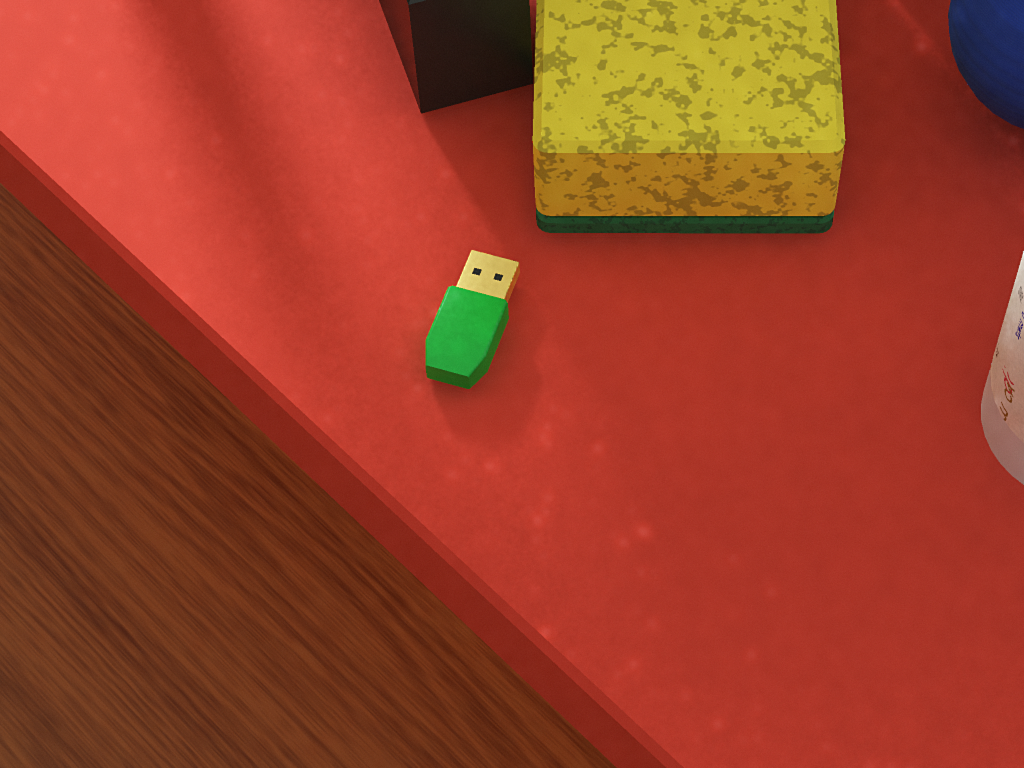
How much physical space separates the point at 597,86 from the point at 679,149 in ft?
0.083

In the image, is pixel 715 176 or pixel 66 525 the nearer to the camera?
pixel 715 176

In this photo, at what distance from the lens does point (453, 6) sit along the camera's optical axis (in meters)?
0.503

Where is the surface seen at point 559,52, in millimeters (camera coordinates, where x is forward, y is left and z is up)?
(498, -11, 77)

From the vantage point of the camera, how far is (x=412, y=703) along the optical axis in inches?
44.53

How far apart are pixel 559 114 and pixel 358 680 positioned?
693 millimetres

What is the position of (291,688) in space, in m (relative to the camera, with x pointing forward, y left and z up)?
(1.138, 0.117, -0.162)

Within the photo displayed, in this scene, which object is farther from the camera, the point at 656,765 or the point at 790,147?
the point at 790,147

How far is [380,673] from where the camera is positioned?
3.743 ft

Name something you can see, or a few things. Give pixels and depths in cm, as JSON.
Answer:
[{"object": "plug", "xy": [471, 321], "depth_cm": 49.1}]

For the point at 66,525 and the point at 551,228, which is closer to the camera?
the point at 551,228

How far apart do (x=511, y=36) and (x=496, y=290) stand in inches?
2.59

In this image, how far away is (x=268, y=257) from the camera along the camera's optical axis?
1.682 ft

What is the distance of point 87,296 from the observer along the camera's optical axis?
1.275 m

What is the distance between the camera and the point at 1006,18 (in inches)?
19.12

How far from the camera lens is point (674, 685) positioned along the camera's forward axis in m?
0.451

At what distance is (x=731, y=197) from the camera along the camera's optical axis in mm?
498

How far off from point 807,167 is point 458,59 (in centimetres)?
9.1
